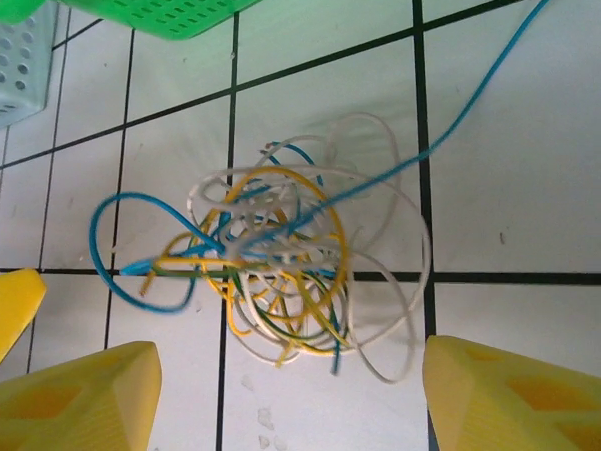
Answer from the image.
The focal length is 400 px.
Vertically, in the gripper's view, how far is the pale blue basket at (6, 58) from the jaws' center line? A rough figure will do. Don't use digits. two inches up
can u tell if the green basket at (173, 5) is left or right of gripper left
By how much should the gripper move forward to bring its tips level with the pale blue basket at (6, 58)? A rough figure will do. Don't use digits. eleven inches
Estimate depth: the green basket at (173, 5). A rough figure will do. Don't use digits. eight inches
